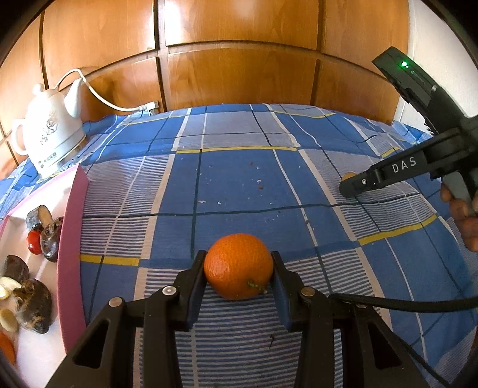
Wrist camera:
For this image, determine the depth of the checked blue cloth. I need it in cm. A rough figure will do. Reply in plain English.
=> Seen from the camera, the checked blue cloth lies at a depth of 19 centimeters.
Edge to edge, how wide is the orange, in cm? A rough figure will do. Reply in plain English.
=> The physical width of the orange comes out to 4 centimeters.
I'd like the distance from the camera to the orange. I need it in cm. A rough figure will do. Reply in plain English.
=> The depth of the orange is 9 centimeters.
